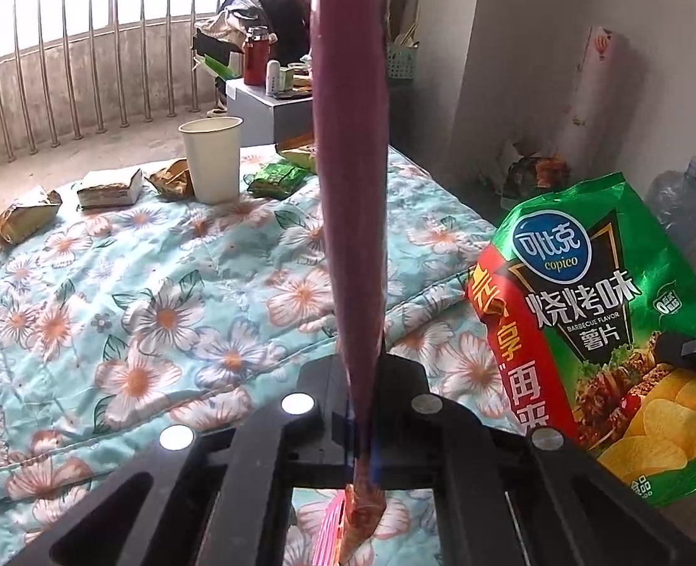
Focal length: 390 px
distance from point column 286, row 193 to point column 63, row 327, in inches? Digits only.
11

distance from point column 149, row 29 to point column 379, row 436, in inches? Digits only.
92

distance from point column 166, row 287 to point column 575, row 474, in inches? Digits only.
12

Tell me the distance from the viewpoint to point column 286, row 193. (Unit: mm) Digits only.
420

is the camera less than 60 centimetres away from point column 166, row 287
Yes

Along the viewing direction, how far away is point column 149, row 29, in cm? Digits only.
159

